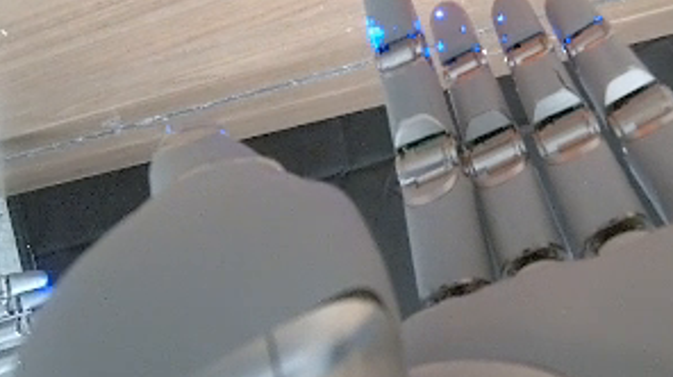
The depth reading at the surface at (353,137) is 76.4 centimetres.
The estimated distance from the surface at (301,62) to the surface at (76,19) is 17.8 centimetres.
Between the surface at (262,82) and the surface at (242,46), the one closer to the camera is the surface at (242,46).
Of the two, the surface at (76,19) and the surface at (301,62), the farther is the surface at (301,62).
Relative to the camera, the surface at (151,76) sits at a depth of 41.5 centimetres.
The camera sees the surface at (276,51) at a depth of 39.0 centimetres.
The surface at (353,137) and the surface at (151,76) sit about 38.4 centimetres from each other.
